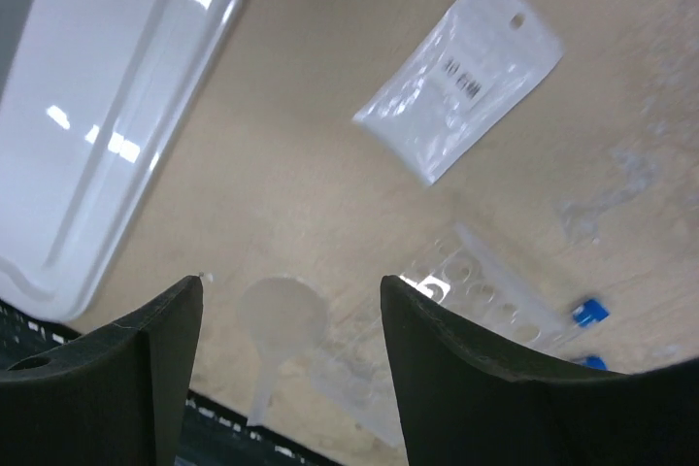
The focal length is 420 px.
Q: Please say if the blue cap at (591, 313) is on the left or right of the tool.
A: right
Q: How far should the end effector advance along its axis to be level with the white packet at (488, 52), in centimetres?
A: 12.6
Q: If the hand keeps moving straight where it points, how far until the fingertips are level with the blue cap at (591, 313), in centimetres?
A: 4.2
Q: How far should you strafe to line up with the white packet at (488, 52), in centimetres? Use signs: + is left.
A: -10.0
